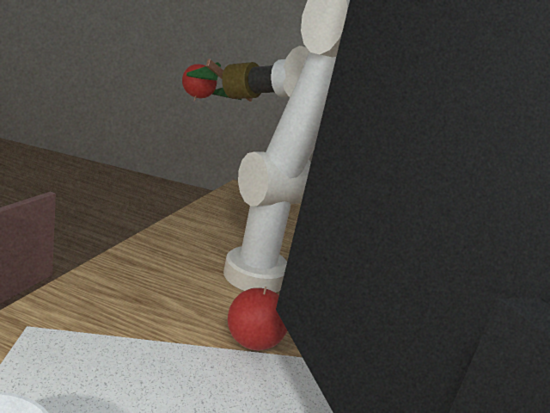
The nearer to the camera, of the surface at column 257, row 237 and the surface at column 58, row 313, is the surface at column 58, row 313.
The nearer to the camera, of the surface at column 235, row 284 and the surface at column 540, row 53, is the surface at column 540, row 53.
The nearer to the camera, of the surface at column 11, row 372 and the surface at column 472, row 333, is the surface at column 472, row 333.
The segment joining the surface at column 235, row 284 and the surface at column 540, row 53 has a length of 549 millimetres.
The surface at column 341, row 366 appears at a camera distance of 362 millimetres.
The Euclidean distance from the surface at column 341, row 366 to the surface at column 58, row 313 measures 376 millimetres.
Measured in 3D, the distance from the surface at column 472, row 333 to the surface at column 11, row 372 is 443 millimetres.
